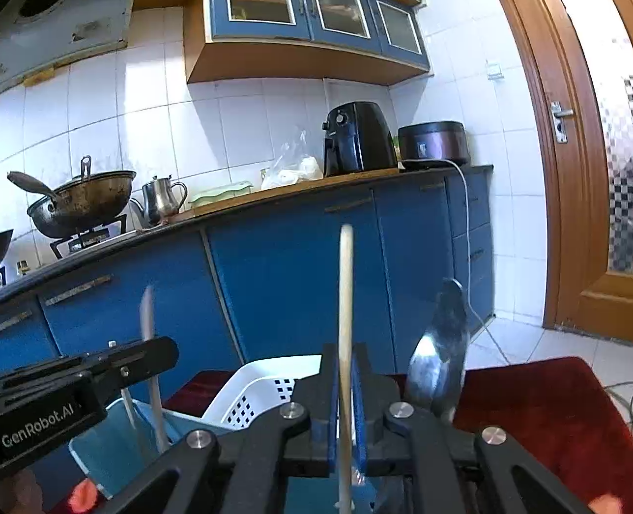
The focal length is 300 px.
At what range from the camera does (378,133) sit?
1.035m

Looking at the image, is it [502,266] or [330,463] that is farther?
[502,266]

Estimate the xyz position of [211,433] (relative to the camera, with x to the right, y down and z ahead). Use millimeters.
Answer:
(-29, 46, 66)

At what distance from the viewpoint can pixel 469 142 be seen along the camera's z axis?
1250 millimetres

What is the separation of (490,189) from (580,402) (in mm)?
1273

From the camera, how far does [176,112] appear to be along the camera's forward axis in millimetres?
948

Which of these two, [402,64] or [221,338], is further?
[402,64]

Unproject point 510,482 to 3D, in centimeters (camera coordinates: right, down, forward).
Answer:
(4.1, 4.9, 4.1)

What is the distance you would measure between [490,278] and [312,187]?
1107 millimetres

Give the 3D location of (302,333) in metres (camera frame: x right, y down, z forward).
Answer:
(-0.036, 0.189, 0.726)

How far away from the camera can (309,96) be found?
4.094 ft

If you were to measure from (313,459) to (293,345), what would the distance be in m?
0.675

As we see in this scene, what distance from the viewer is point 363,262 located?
0.821 metres

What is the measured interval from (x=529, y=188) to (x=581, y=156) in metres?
0.306

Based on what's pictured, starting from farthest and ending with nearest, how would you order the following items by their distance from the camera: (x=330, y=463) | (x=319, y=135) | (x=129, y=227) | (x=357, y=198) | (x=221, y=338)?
(x=319, y=135), (x=129, y=227), (x=357, y=198), (x=221, y=338), (x=330, y=463)

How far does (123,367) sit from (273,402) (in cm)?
19.8

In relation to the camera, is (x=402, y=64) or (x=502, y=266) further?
(x=502, y=266)

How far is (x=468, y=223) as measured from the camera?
44.50 inches

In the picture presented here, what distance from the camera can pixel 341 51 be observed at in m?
0.971

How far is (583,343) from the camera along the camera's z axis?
0.910m

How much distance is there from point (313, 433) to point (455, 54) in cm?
162.6

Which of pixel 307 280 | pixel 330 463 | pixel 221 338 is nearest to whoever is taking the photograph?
pixel 330 463

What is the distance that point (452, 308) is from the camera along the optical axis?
79 mm
